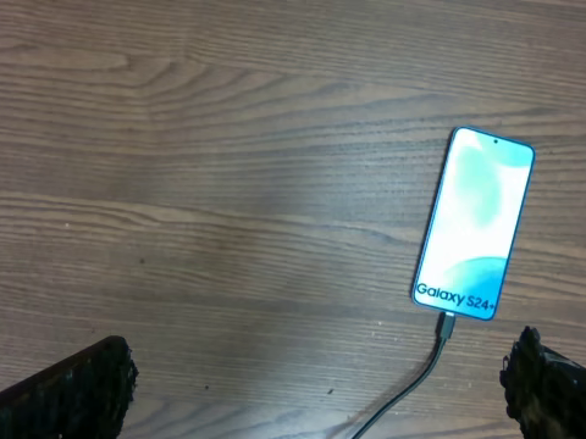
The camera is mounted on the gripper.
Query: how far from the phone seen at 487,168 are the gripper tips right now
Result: 29.2 cm.
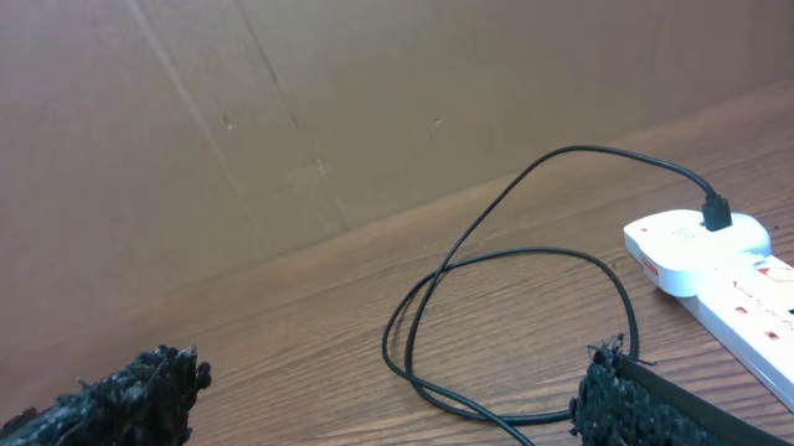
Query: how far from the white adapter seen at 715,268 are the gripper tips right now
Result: 26.2 cm.
